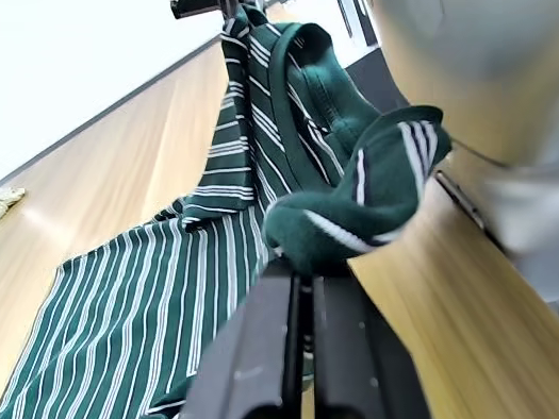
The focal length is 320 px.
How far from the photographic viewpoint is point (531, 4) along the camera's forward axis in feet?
0.32

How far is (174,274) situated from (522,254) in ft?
0.85

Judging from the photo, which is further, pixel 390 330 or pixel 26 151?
pixel 26 151

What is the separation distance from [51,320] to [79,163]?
0.42m

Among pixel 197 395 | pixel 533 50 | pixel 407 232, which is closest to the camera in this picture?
pixel 197 395

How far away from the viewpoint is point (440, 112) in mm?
114

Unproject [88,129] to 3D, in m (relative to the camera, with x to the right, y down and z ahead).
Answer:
(-0.447, -0.188, 0.805)

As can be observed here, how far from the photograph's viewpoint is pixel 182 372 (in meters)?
0.21

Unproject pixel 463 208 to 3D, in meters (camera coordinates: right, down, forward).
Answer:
(0.116, 0.000, 0.196)

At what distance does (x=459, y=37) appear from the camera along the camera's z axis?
12.6 centimetres

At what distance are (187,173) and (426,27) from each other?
330mm

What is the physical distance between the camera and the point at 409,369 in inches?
2.21

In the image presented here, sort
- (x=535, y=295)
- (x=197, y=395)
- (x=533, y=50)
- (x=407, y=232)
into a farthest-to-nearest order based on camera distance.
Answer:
(x=407, y=232)
(x=535, y=295)
(x=533, y=50)
(x=197, y=395)

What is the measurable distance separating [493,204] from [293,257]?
5.85 inches

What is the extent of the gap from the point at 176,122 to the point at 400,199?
0.54 m

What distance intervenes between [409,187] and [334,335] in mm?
42

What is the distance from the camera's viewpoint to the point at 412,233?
203 mm

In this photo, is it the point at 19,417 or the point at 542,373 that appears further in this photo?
the point at 19,417

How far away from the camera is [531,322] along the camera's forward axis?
141 mm

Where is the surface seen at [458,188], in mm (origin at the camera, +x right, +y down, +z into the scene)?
(117, -14, 205)

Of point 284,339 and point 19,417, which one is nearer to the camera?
point 284,339

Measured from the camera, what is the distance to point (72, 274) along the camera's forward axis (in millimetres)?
374

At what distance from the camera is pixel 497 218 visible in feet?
0.57
